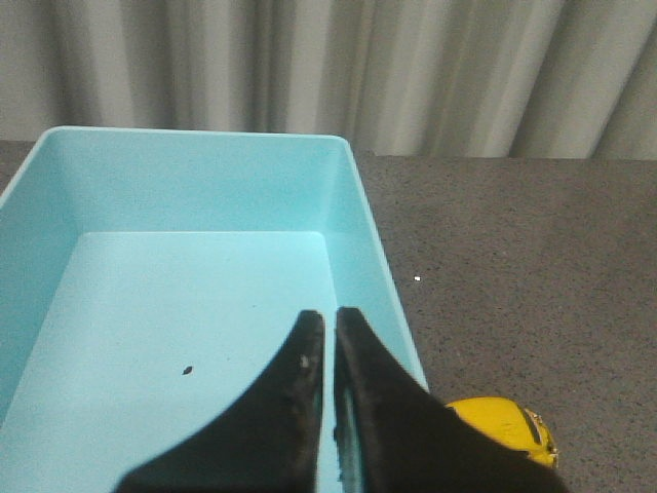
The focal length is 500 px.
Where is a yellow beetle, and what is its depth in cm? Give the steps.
Position in the image: (500, 418)
Opposite edges: (462, 399), (555, 447)
Apparent size = sqrt((555 - 462)^2 + (447 - 399)^2) = 105 px
Actual size: about 6.5 cm
Distance = focal length * actual size / apparent size = 500 * 6.5 / 105 = 31.0 cm
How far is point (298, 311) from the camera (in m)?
0.404
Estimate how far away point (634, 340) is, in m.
0.431
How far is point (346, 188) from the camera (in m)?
0.405
